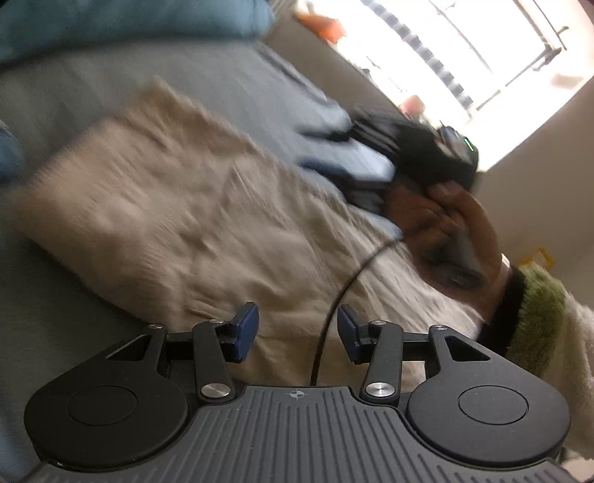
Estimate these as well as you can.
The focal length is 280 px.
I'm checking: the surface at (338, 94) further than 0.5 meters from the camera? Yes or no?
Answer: Yes.
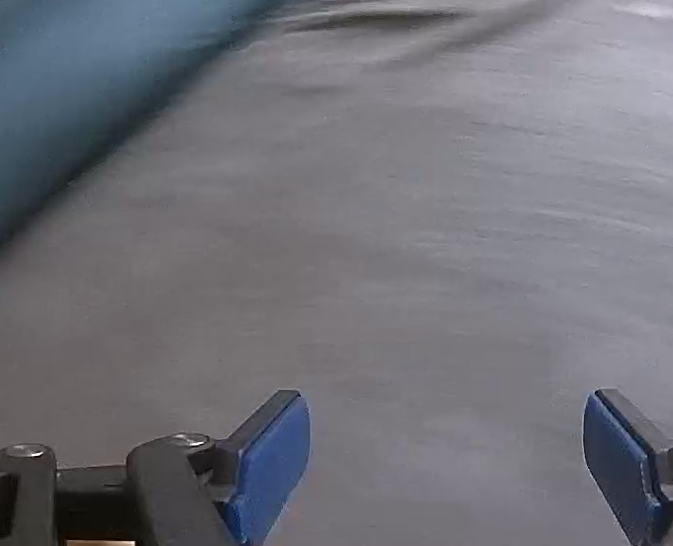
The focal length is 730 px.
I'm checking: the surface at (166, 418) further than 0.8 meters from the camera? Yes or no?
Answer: No.
